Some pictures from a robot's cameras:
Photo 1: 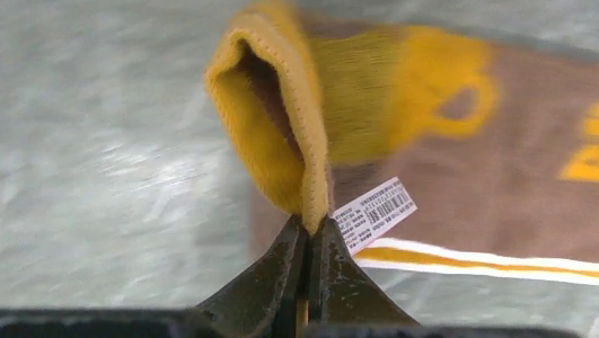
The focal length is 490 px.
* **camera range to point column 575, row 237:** 0.271 meters
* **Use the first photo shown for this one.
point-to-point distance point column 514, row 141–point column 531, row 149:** 0.011 meters
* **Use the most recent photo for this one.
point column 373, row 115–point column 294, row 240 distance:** 0.127 meters
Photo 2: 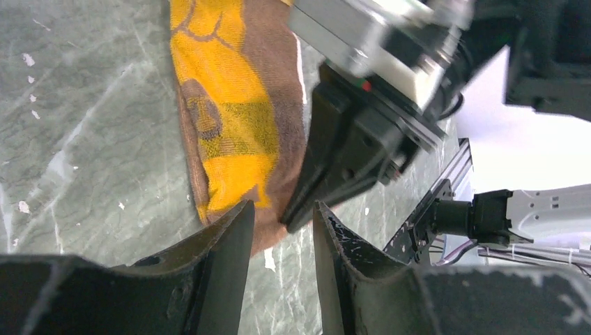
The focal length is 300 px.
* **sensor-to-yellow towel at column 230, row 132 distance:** 0.236 meters
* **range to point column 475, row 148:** 0.749 meters
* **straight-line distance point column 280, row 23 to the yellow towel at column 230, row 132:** 0.122 meters
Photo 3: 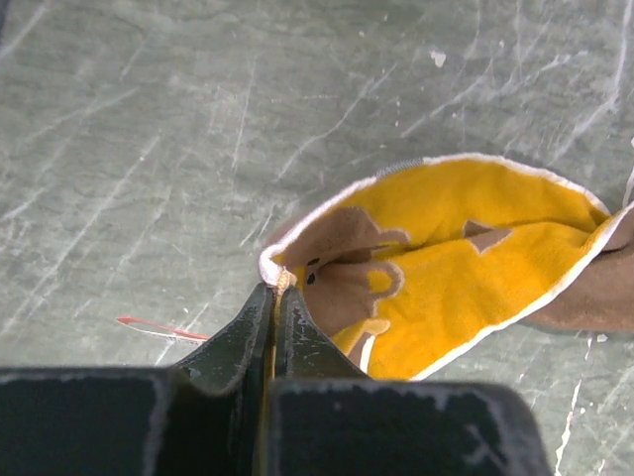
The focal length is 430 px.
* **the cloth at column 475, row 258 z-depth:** 0.320 meters
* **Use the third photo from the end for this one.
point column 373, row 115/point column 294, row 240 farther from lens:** point column 373, row 115
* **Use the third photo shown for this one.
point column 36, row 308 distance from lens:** 0.308 meters
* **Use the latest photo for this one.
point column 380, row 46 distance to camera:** 0.334 meters
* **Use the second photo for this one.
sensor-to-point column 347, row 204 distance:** 0.381 meters
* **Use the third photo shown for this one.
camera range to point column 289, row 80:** 0.327 meters
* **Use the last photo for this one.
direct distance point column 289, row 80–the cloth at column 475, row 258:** 0.193 meters
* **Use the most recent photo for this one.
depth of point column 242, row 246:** 0.323 meters
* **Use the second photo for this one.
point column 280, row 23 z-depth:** 0.279 meters
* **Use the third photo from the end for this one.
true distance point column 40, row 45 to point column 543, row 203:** 0.261 meters
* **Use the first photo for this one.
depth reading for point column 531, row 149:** 0.245 meters
